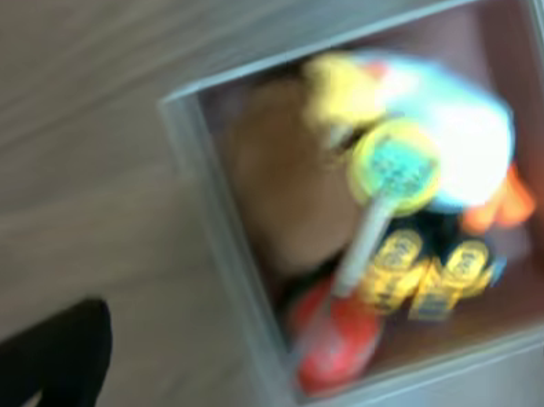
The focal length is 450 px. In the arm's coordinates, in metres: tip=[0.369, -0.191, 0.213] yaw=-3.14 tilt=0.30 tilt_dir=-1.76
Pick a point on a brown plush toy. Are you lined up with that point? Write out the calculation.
Brown plush toy: pixel (298, 206)
Going straight down, the gripper lands at: (317, 180)
Offset right in the image ~ -0.010 m
Offset up in the image ~ -0.014 m
Image right, in the arm's axes = (cos(yaw), sin(yaw)) = (cos(-3.14), sin(-3.14)) = (-1.000, -0.002)
Image up, in the arm's axes = (-sin(yaw), cos(yaw)) = (0.002, -1.000)
Move = offset right * image right + offset up * image up = -0.010 * (-1.000, -0.002) + (-0.014) * (0.002, -1.000) = (0.010, 0.014) m
Target = tip + move = (0.369, -0.191) + (0.010, 0.014) = (0.379, -0.177) m
Length of the move = sqrt(0.010**2 + 0.014**2) = 0.017 m
Lined up (within 0.02 m)? 0.017 < 0.02, so yes
